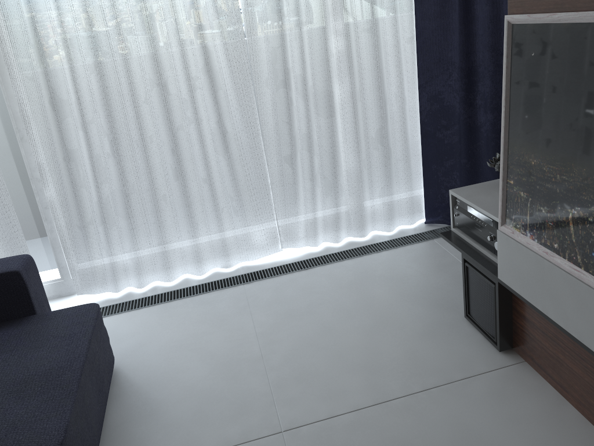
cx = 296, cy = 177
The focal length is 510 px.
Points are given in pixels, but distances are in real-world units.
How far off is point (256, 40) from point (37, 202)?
1.42m

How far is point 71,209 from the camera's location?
260 centimetres

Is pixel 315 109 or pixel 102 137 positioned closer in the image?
pixel 102 137

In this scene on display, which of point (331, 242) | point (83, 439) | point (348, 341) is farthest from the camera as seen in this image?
point (331, 242)

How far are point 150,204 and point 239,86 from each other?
768 mm

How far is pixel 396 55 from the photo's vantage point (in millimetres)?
2747

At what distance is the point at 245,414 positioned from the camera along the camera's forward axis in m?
1.79

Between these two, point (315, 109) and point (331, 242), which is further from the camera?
point (331, 242)

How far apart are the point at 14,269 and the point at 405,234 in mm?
1986

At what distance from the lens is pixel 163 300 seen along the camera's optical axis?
8.63 feet

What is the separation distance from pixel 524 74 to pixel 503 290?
0.78 meters

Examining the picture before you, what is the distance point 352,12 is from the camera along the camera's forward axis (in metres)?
2.68

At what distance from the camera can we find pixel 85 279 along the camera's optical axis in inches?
107

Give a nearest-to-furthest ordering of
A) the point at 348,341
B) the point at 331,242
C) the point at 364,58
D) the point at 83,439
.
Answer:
the point at 83,439
the point at 348,341
the point at 364,58
the point at 331,242

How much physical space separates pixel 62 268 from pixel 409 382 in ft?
6.38

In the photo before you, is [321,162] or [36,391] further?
[321,162]

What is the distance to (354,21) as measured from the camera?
2695 millimetres

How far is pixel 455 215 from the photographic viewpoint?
2.16 meters

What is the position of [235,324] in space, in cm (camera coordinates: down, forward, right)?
(67, 233, -28)

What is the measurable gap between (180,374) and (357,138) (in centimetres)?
149

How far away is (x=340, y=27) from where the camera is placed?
8.70ft

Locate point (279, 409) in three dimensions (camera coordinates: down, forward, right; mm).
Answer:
(812, 1793, -60)

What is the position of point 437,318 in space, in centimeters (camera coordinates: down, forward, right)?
(60, 216, 59)
